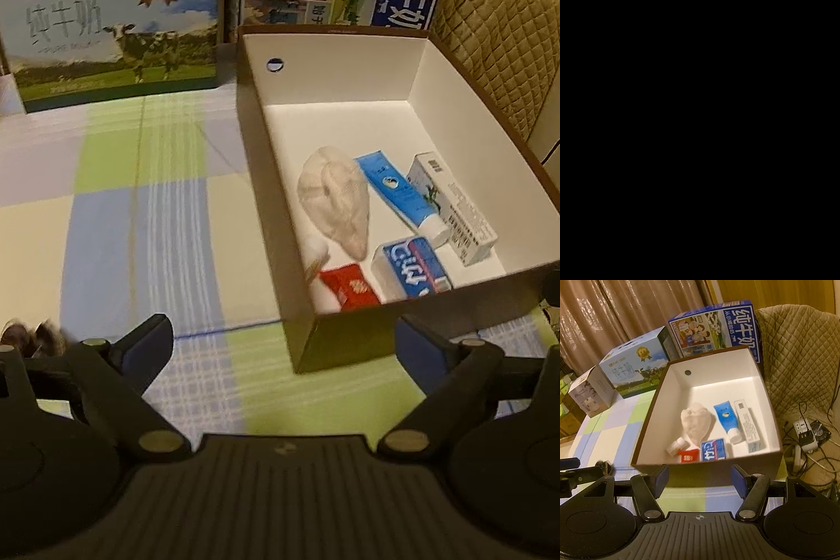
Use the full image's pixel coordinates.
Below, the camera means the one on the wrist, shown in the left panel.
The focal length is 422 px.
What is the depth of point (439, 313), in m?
0.275
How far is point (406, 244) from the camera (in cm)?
37.1
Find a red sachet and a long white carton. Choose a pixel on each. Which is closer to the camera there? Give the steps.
Red sachet: at (348, 288), depth ~ 35.1 cm
Long white carton: at (457, 210), depth ~ 39.4 cm
Comparison: 35.1 < 39.4
Answer: red sachet
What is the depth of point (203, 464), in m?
0.055
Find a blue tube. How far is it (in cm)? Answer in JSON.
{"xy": [395, 194], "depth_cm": 43.4}
